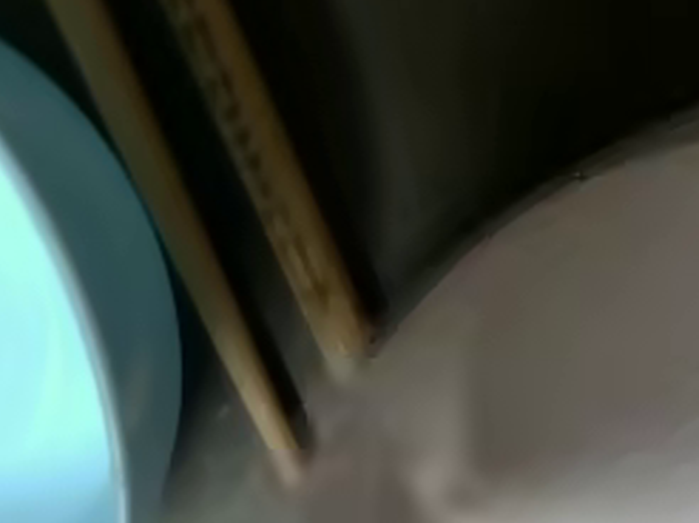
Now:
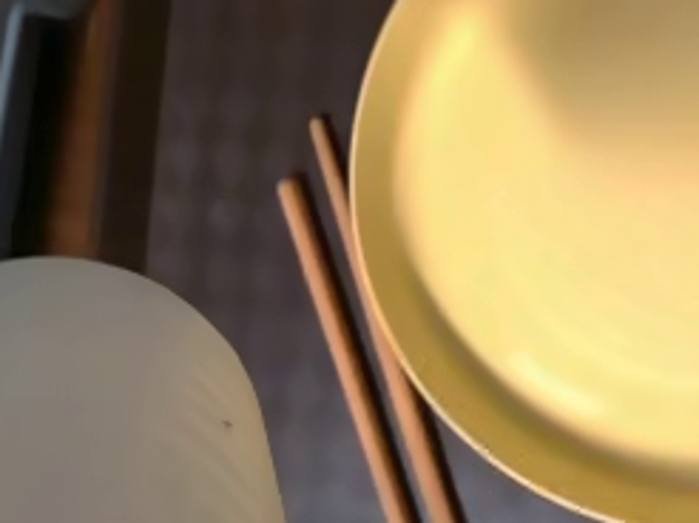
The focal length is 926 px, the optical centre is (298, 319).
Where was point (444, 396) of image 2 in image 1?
out of view
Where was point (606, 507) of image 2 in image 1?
out of view
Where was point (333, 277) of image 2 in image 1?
out of view
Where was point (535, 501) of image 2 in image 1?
out of view
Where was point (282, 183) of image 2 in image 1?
out of view
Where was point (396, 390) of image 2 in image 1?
out of view
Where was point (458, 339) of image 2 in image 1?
out of view
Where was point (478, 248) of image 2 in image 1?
out of view
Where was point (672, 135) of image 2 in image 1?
out of view
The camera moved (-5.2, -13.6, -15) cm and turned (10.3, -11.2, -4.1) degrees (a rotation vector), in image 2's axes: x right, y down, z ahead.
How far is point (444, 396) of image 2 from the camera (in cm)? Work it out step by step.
Same point in image 1: out of view, so can't triangulate
Estimated depth ≈ 26.3 cm
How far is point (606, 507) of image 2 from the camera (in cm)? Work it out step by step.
Same point in image 1: out of view, so can't triangulate
Estimated depth ≈ 24.6 cm
